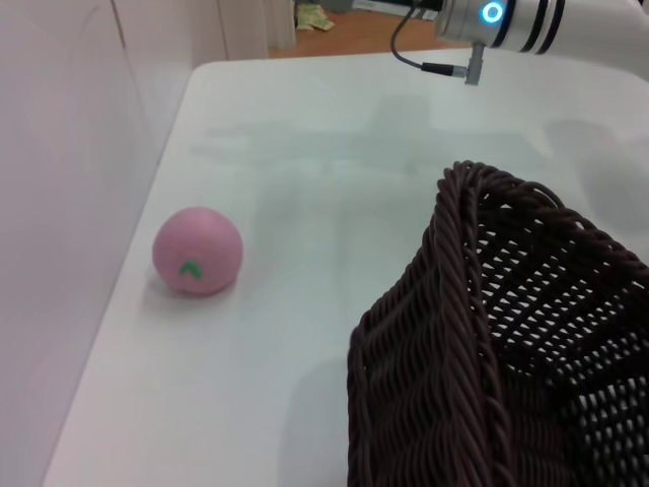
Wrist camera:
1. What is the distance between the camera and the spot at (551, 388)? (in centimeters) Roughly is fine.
about 39 centimeters
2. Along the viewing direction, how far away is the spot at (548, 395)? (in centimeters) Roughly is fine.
about 39 centimeters
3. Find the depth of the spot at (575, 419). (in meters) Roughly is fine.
about 0.37 meters
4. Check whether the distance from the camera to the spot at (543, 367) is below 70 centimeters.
yep
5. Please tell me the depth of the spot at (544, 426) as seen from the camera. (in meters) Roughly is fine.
about 0.37 meters
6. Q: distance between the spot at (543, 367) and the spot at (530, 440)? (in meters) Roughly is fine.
about 0.05 meters
